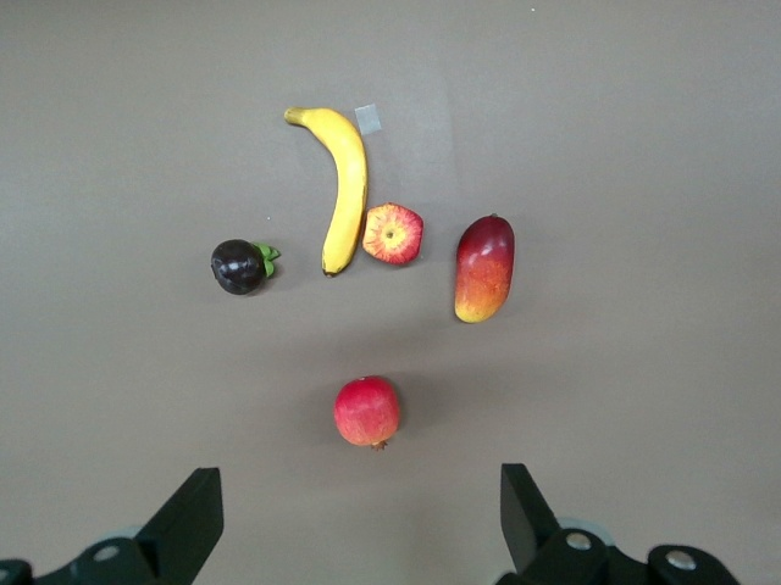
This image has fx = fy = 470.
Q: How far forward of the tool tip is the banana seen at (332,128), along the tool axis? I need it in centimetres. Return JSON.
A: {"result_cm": 36.5}
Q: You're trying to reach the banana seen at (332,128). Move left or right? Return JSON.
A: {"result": "left"}
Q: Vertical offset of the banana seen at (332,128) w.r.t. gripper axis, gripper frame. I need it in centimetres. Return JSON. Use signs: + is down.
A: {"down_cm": -21.4}
